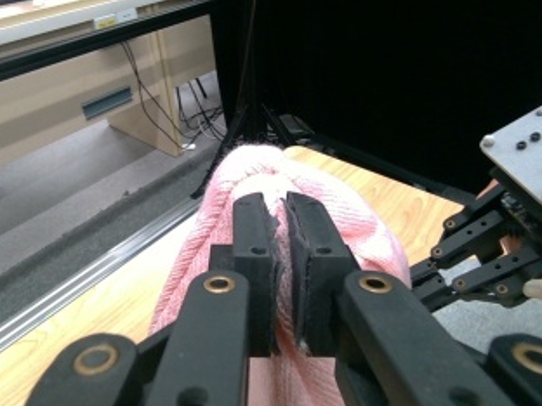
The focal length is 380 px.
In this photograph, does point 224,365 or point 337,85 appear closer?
point 224,365

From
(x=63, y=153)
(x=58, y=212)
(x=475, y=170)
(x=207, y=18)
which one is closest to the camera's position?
(x=475, y=170)

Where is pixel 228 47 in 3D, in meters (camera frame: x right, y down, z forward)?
(-0.158, -0.571, 1.373)

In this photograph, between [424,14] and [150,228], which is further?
[150,228]

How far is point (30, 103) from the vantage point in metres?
1.152

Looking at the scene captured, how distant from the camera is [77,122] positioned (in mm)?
1311

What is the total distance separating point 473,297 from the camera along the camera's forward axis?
250mm

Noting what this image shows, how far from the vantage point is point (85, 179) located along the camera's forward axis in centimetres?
160.5

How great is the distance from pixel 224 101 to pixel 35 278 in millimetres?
957

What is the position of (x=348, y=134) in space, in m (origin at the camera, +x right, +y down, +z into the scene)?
(0.309, -0.279, 1.565)

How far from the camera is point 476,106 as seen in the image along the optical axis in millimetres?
1192

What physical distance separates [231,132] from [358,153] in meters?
0.521

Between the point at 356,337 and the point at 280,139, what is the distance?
1.564 m

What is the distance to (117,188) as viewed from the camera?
5.126 ft

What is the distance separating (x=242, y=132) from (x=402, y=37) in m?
0.696

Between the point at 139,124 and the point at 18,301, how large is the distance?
0.972m

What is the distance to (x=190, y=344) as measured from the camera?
5.5 cm

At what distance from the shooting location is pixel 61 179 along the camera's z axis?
5.291 ft

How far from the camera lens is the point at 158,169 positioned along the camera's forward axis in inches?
65.78

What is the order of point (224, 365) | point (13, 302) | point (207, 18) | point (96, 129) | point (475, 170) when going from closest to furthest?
point (224, 365), point (13, 302), point (475, 170), point (207, 18), point (96, 129)

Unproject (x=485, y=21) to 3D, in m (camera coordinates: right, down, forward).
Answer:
(0.566, -0.482, 1.050)

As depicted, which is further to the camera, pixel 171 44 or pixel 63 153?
pixel 63 153

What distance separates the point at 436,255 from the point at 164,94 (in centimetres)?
152.3
